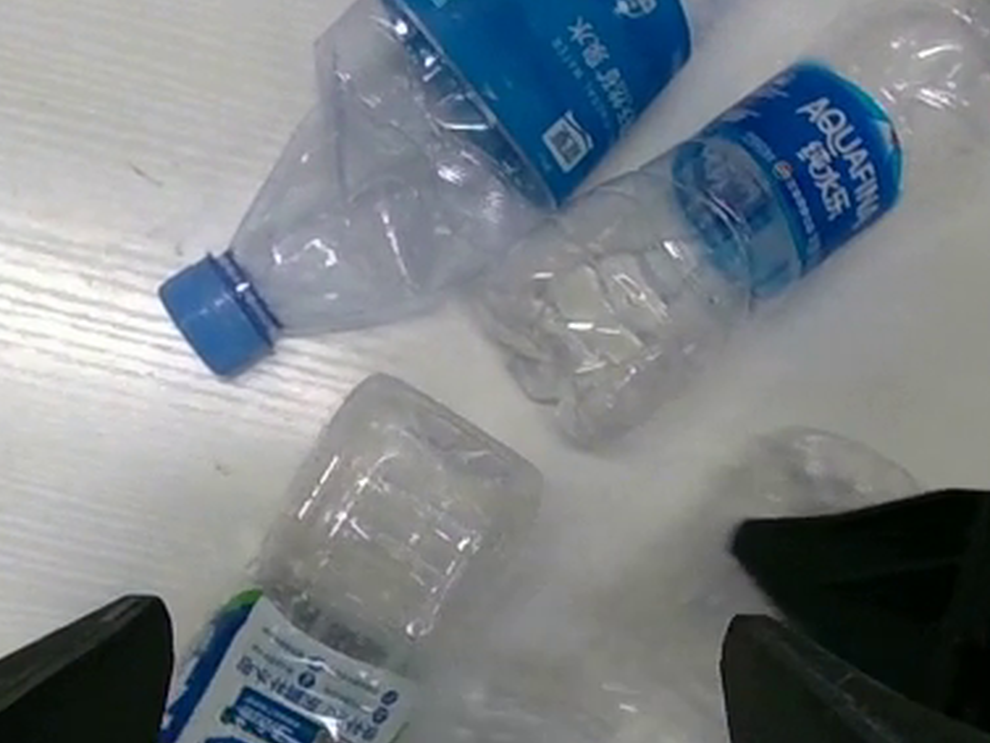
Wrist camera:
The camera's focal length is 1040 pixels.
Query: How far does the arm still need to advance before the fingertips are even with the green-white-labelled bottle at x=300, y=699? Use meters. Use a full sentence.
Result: The approach depth from the fingertips to the green-white-labelled bottle at x=300, y=699 is about 0.051 m.
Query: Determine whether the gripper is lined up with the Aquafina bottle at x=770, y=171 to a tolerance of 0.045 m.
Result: No.
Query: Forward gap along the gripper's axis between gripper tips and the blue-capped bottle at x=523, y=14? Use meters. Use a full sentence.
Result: Measured along the approach axis, the fingertips are short of the blue-capped bottle at x=523, y=14 by 0.206 m.
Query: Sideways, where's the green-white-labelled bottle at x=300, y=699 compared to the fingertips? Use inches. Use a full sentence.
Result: The left/right displacement of the green-white-labelled bottle at x=300, y=699 relative to the tool tip is 1.7 in left.
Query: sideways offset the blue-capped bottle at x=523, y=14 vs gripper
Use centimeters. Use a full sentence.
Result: The arm's lateral step to align the jaws with the blue-capped bottle at x=523, y=14 is 1.6 cm right.
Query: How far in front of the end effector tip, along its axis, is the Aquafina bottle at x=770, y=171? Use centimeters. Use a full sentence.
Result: Projected onto the approach axis, the distance from the fingertips to the Aquafina bottle at x=770, y=171 comes to 18.2 cm.
